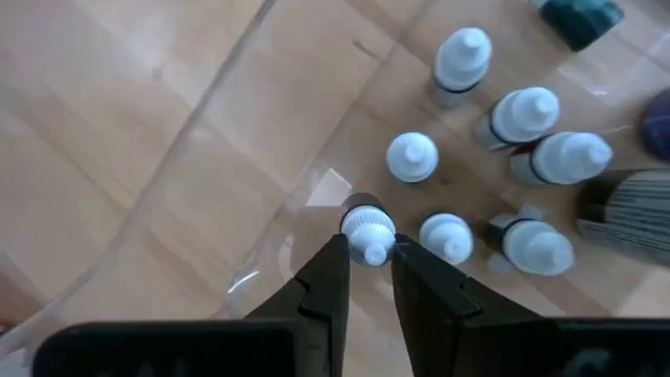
Looking through the camera, the spot at column 332, row 50 is about six inches away.
Out of the spot at column 34, row 307 and the white-capped food coloring bottle located at column 365, row 226, the one further from the camera is the spot at column 34, row 307.
From where the picture was taken, the spot at column 231, row 80 is about seven inches away.
Seen from the camera, the spot at column 352, row 53 lies at a depth of six inches.
The spot at column 522, row 100 is at a depth of four inches.
From the viewpoint of this photo, the spot at column 593, row 273 is six inches away.
distance from the spot at column 34, row 307 to the white-capped food coloring bottle located at column 365, row 226 is roughly eight inches
